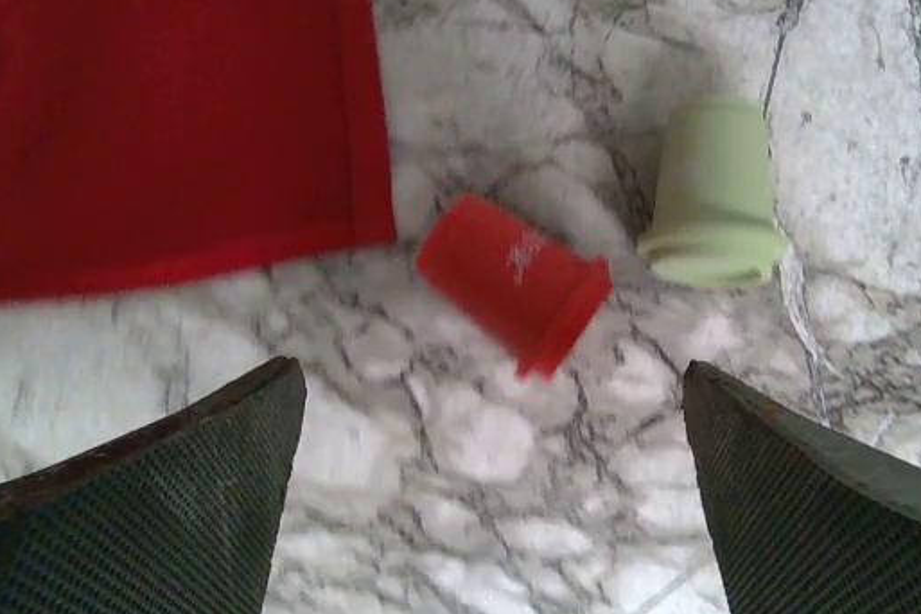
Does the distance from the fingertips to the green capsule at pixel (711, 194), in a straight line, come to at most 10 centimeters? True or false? true
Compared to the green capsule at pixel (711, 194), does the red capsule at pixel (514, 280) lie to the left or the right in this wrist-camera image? left
